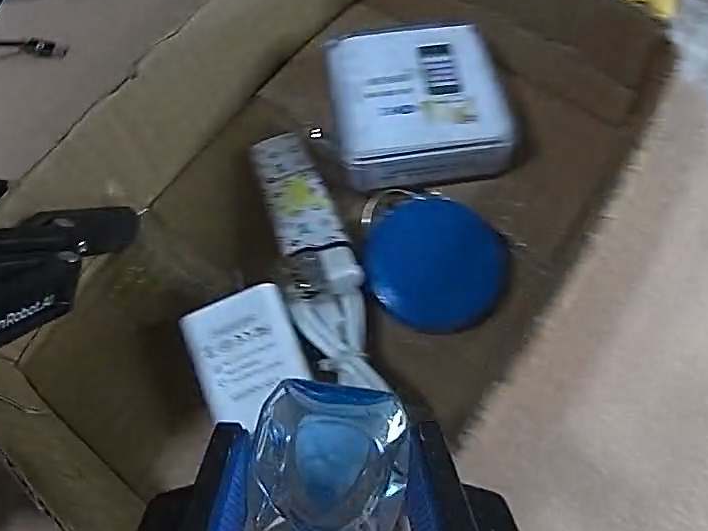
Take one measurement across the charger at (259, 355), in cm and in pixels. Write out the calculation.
Physical size ≈ 3.7 cm
Endpoints: (197, 380), (298, 340)
Size in the image = sqrt((298 - 197)^2 + (380 - 340)^2) = 109 px
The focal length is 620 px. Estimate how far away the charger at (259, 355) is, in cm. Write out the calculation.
Distance = focal length * physical size / size in the image = 620 * 3.7 / 109 = 21.0 cm
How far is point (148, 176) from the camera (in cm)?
25.7
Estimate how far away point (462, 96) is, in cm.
23.4
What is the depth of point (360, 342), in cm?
21.3
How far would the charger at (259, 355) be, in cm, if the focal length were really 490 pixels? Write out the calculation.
Distance = focal length * physical size / size in the image = 490 * 3.7 / 109 = 16.6 cm
